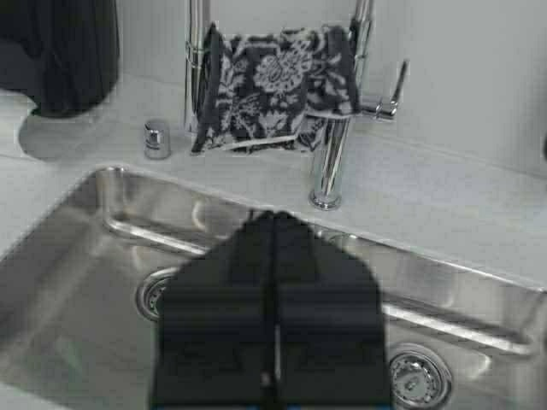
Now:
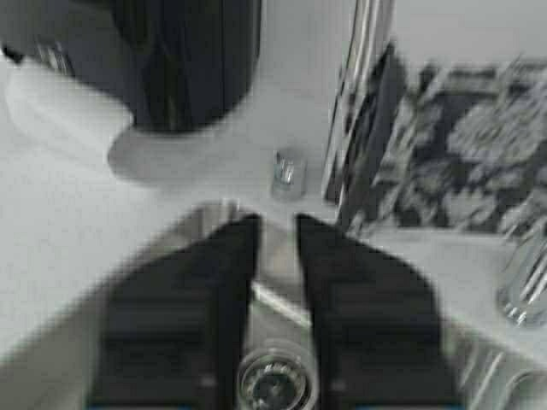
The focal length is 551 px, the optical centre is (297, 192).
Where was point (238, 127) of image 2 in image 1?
[111, 113]
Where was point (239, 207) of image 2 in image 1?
[123, 169]
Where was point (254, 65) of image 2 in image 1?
[119, 64]
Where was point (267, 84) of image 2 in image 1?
[132, 77]
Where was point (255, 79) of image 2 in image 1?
[122, 74]
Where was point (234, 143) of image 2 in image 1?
[108, 128]
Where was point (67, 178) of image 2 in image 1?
out of view
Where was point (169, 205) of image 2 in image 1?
[68, 174]
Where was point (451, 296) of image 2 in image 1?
[281, 200]
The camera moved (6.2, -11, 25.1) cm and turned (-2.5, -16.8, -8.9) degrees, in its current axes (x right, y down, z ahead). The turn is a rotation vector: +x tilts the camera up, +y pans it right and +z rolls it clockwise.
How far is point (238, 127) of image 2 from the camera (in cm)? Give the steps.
Same point in image 1: (111, 113)
Lens distortion: small
Without the rotation = (111, 113) rotated by (2.5, 16.8, 8.9) degrees = (293, 78)
Disparity in x = 293 − 238 = 55 px
Pixels from centre = 293 − 297 = -4 px
Depth = (focal length × move right − pixels from centre × move ahead) ÷ disparity = (551 × 6.2 − (-4) × 25.1) ÷ 55 = (3416.2 − (-100.4)) ÷ 55 = 3516.6 ÷ 55 = 63.9 cm
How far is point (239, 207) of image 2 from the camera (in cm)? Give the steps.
Same point in image 1: (123, 169)
Lens distortion: small
Without the rotation = (123, 169) rotated by (2.5, 16.8, 8.9) degrees = (296, 133)
Disparity in y = 133 − 207 = -74 px
Pixels from centre = 133 − 192 = -59 px
Depth = (focal length × move down − pixels from centre × move ahead) ÷ disparity = (551 × (-11) − (-59) × 25.1) ÷ (-74) = (-6061 − (-1480.9)) ÷ (-74) = -4580.1 ÷ (-74) = 61.9 cm
